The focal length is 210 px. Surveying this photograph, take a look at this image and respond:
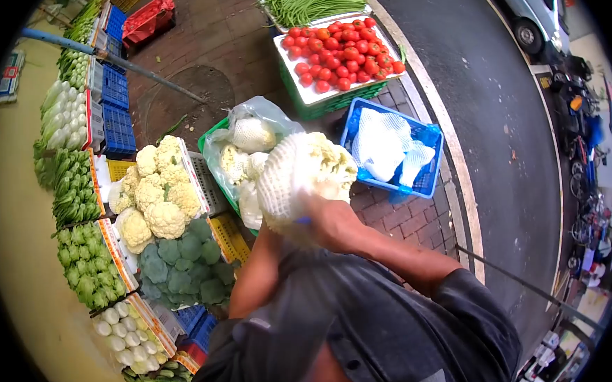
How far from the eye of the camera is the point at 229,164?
103.6 cm

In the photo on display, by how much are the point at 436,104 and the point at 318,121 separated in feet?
3.620

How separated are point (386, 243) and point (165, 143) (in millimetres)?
1056

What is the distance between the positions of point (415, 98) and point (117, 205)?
6.868 feet

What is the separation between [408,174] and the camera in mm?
1074

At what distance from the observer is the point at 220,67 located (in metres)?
1.285

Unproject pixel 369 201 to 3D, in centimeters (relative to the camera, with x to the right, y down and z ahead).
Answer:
(43.2, 7.1, 140.3)

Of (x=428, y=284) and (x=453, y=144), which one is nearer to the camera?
(x=428, y=284)

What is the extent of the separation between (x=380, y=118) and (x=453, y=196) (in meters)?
0.971

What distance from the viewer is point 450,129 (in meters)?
1.479

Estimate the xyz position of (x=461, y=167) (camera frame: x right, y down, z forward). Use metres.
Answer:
(1.372, -0.204, 1.515)

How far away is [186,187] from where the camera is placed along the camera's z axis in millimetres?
942

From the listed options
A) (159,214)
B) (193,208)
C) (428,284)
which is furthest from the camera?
(193,208)

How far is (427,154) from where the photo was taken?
1.016m

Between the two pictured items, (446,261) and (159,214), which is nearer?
(446,261)

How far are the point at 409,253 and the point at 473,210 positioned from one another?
5.979ft

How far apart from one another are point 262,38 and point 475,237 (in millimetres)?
2535

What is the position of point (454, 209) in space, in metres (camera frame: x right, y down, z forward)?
(1.191, 0.154, 1.415)

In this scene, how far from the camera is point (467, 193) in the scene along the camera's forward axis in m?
1.532

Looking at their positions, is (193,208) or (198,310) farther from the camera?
(198,310)

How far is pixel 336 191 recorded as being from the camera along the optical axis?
43.4 centimetres

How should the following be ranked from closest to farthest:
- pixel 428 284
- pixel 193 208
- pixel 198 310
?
pixel 428 284, pixel 193 208, pixel 198 310

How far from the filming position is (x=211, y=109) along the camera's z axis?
1321 millimetres
